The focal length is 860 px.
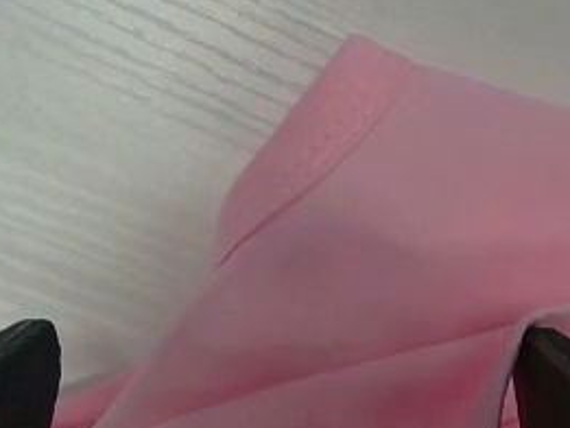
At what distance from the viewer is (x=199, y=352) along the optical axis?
0.570 ft

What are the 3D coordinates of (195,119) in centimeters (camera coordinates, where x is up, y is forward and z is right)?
(2.1, 18.9, -1.9)

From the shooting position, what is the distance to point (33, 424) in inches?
5.50

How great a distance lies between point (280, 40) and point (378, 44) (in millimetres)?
22

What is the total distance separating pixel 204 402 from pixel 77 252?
0.147 ft

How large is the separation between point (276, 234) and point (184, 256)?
23mm

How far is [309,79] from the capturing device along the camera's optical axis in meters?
0.190

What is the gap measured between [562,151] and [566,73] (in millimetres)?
18

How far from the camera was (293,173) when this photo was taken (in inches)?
7.07

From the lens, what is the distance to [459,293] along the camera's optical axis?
184 mm

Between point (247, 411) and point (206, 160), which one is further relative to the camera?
point (206, 160)

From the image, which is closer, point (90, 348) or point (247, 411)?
point (247, 411)

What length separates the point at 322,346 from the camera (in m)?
0.177

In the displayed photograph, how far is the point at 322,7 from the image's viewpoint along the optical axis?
0.189 metres

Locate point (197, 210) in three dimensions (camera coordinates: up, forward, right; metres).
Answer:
(0.001, 0.190, -0.019)

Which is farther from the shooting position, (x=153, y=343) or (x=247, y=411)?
(x=153, y=343)

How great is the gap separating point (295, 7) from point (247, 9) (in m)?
0.011

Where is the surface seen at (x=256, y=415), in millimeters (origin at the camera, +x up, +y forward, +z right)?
(-40, 169, -6)

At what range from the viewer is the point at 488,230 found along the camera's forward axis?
0.621 ft

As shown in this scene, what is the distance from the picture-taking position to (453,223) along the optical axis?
0.188 m

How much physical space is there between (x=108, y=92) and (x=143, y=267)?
0.127 feet
